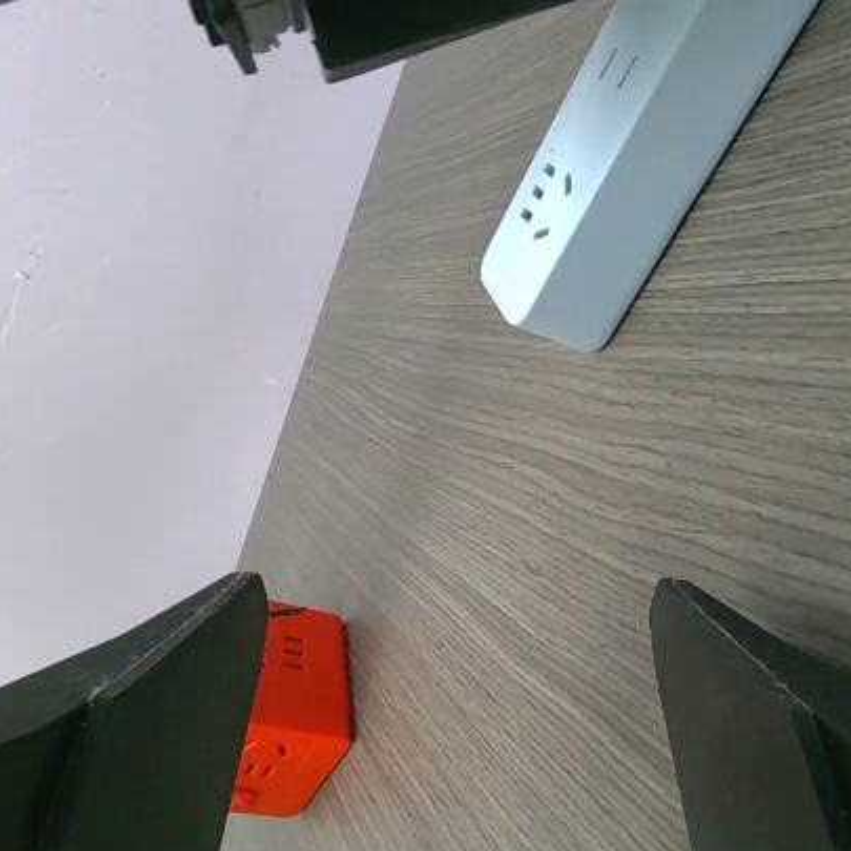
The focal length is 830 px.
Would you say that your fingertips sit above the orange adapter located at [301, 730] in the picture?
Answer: yes
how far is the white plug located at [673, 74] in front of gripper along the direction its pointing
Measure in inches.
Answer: about 4.1 inches
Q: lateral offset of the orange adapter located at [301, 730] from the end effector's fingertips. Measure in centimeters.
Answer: left 5.5 centimeters
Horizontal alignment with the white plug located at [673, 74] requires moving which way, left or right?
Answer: right
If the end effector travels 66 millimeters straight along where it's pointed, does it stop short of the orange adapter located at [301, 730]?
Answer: no
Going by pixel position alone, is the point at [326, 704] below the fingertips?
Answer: yes
